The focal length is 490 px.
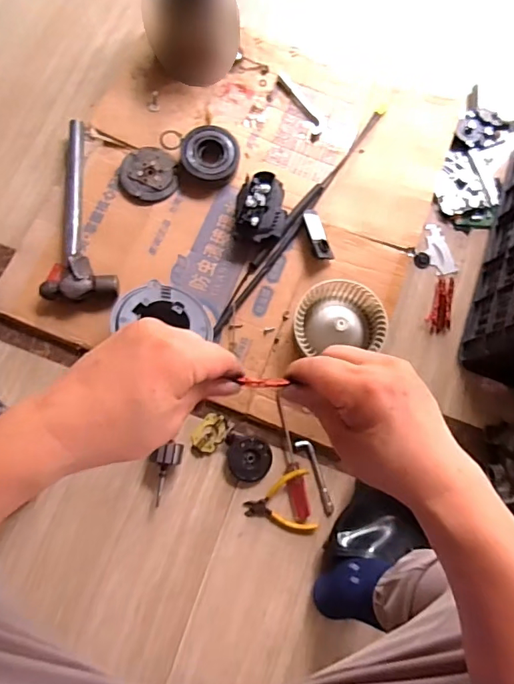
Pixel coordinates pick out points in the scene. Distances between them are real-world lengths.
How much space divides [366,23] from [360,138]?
1.129 feet

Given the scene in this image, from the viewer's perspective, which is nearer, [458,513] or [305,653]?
[458,513]

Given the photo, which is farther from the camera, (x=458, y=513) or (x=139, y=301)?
(x=139, y=301)

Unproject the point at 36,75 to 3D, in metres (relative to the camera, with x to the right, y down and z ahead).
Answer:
(-0.428, -0.521, 0.927)

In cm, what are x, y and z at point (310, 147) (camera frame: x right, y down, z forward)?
(10.1, -37.2, 91.0)

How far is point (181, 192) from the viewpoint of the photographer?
866 millimetres

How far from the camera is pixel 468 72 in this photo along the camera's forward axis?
1013 mm

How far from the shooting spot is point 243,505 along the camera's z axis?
0.790 meters

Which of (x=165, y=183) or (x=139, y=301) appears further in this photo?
(x=165, y=183)

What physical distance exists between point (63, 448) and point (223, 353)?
110 mm

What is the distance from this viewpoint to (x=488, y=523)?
30.6 cm

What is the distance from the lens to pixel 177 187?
86.6 cm

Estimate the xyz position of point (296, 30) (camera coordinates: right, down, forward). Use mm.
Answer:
(86, -677, 1022)

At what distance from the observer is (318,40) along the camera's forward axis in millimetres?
1021

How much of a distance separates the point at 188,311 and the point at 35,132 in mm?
476

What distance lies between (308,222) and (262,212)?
8.9 cm

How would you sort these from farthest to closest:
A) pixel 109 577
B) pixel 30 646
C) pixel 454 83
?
pixel 454 83
pixel 109 577
pixel 30 646

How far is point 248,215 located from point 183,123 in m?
0.253

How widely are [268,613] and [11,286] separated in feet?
2.172

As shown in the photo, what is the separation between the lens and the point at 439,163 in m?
0.879

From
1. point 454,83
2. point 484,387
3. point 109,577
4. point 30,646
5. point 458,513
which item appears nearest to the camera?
point 458,513

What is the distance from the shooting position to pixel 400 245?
0.864 m

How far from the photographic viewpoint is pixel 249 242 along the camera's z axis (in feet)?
2.726
